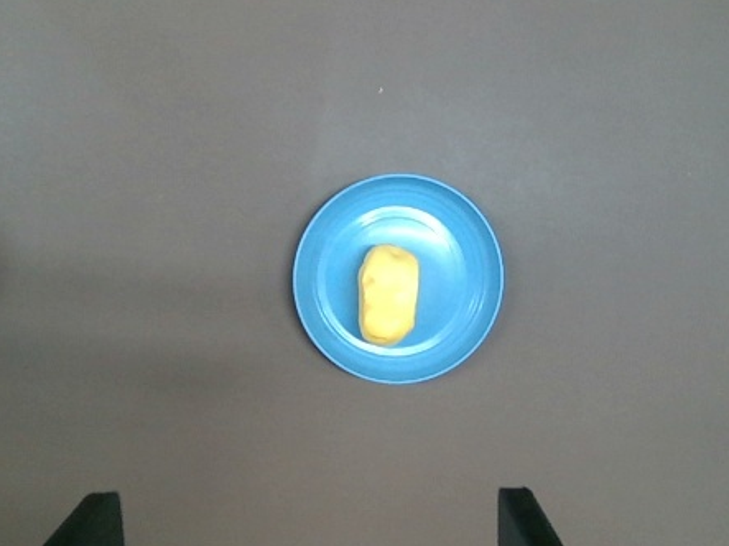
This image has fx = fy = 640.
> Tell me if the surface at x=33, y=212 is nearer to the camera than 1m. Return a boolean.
True
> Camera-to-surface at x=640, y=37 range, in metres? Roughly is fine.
0.61m.
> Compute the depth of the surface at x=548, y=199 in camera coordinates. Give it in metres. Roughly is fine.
0.62m.
